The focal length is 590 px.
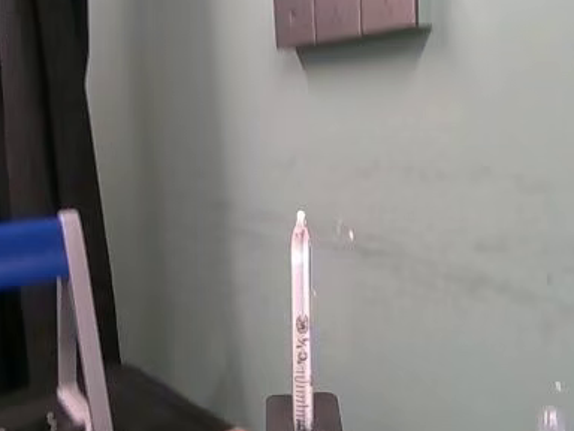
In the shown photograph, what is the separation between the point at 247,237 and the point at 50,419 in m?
0.626

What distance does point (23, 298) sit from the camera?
3.387 feet

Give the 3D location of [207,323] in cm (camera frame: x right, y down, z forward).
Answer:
(-17.1, 23.0, 125.5)

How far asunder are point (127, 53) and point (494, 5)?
2.937ft

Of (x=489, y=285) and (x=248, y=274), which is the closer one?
(x=489, y=285)

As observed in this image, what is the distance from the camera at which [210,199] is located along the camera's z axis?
117.3 cm

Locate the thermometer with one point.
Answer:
(301,326)

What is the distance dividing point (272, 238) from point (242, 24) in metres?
0.380

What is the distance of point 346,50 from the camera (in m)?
0.858

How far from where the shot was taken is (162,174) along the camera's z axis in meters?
1.298

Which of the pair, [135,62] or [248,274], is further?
[135,62]

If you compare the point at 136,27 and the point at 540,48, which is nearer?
the point at 540,48

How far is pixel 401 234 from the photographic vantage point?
2.746ft

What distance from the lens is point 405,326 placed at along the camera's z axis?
857 mm

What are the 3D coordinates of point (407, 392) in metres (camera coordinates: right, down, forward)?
(0.176, 0.259, 0.875)

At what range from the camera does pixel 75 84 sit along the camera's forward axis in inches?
39.14

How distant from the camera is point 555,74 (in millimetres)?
647

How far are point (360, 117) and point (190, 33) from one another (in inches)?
18.17
